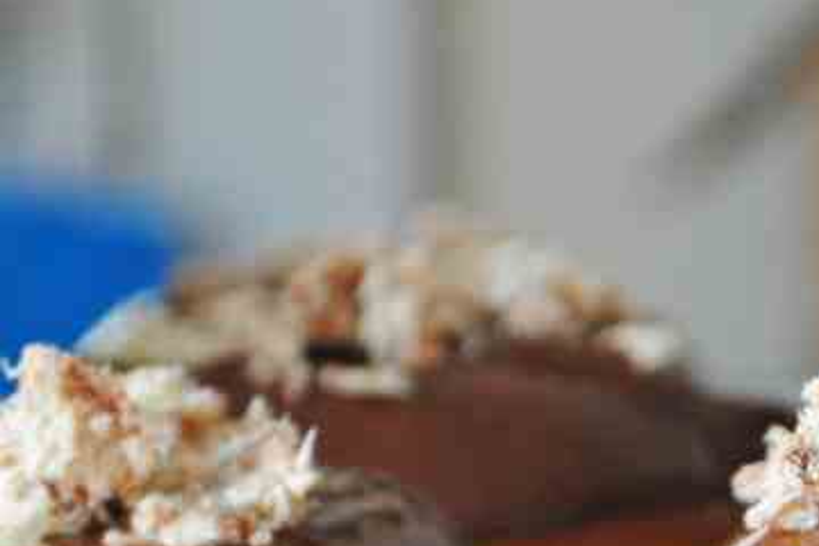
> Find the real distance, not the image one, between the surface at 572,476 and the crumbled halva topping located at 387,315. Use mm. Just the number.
39
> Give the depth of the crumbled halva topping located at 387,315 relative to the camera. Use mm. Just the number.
375
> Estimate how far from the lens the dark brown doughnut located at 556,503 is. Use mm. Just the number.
352
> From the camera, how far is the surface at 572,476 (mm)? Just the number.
354
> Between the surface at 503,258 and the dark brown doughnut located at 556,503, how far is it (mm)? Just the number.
61
